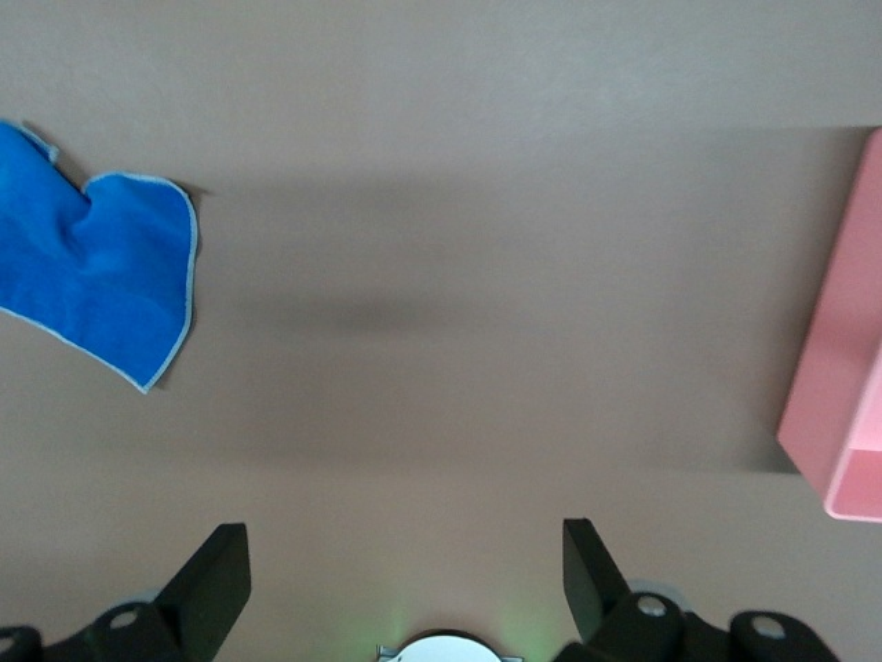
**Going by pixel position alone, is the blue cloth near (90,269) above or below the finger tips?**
above

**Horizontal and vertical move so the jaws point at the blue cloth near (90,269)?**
30.1cm left; 8.0cm up

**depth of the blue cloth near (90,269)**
47.0cm

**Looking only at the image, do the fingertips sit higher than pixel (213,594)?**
yes

